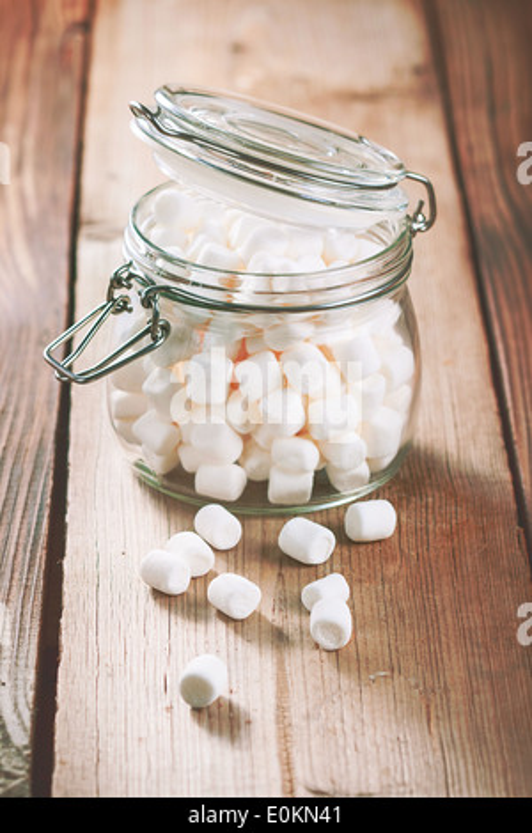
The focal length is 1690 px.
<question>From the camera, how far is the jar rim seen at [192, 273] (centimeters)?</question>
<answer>54.2 cm</answer>
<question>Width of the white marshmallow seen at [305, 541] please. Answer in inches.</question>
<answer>0.5 in</answer>
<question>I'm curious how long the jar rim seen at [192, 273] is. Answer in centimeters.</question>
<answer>9.2 cm</answer>
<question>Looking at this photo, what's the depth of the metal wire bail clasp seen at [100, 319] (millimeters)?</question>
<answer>555 mm</answer>
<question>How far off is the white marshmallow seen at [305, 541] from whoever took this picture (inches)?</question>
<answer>21.3 in</answer>
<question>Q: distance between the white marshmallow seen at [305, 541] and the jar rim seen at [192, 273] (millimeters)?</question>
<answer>93 mm</answer>
